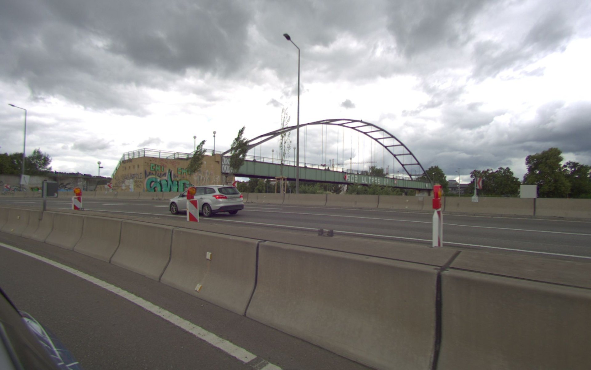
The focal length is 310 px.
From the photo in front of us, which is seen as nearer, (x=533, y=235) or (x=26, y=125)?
(x=533, y=235)

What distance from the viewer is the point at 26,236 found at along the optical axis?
9222 millimetres

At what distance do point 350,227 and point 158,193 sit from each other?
2935cm

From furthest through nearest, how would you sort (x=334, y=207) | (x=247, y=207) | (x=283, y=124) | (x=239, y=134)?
(x=239, y=134), (x=283, y=124), (x=334, y=207), (x=247, y=207)

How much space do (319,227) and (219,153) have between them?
108 ft

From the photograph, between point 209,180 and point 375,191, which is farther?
point 209,180

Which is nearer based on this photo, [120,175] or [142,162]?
[142,162]

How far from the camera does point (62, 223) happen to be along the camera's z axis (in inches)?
324

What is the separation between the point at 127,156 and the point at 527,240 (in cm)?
3937

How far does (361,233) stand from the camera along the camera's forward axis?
29.8 ft

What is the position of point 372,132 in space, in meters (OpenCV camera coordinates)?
(20.51, -12.43, 76.92)

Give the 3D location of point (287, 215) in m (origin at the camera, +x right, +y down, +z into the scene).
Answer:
(-0.15, 1.47, 14.98)

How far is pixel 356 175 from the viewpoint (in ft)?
216

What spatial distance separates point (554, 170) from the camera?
76.4 m

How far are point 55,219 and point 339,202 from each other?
14201 millimetres

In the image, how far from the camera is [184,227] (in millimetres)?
11297

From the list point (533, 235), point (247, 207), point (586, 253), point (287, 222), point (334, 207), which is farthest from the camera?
point (334, 207)

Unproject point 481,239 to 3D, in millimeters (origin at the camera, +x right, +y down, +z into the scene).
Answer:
(4871, 1385, 7853)

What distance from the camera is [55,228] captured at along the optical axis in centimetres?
850

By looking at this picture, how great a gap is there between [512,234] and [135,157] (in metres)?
36.2

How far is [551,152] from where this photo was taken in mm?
76839

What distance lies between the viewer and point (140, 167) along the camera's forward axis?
33794mm

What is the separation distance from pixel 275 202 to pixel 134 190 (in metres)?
21.1
